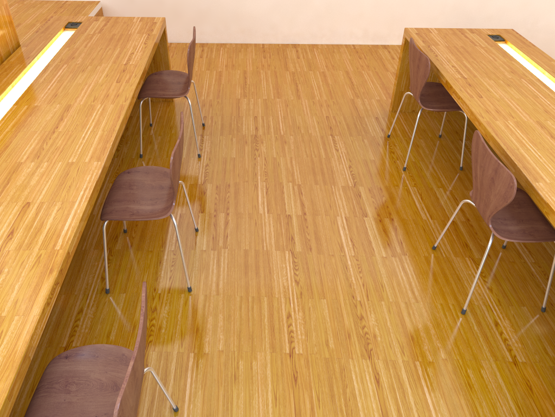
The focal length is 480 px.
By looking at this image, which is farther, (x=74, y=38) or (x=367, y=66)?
(x=367, y=66)

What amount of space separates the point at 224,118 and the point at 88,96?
4.14 feet

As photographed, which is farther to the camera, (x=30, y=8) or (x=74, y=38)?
(x=30, y=8)

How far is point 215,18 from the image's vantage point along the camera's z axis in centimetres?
452

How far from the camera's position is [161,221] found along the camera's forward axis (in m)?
2.52

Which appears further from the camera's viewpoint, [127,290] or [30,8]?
[30,8]

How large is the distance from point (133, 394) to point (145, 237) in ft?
4.60

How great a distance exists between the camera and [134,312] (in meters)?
2.04

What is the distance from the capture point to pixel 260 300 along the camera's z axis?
2.12 m

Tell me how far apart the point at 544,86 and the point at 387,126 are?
3.54ft

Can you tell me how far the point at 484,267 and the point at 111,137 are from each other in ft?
5.96

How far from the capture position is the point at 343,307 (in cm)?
210

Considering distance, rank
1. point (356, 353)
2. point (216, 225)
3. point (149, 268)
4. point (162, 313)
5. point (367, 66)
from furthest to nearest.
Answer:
point (367, 66) > point (216, 225) > point (149, 268) > point (162, 313) > point (356, 353)

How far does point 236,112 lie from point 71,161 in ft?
5.99

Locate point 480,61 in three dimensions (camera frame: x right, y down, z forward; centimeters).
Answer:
(119, -86, 281)

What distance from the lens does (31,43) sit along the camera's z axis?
2832 millimetres

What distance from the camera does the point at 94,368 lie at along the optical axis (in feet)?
4.60

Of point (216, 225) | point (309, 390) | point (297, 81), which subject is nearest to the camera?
point (309, 390)

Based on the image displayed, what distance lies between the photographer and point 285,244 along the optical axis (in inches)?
94.8

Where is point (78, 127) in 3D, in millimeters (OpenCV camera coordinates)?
(-851, -347, 2060)

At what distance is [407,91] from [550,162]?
1.70m

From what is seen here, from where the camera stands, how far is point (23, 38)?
11.6ft

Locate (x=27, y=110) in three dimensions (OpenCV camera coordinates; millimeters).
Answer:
(-1126, -441, 2168)
